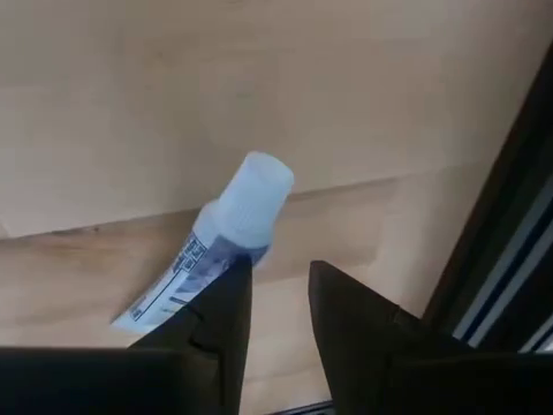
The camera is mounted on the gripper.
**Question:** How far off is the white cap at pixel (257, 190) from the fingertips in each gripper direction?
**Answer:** 0.3 inches left, 0.9 inches up, 0.4 inches forward

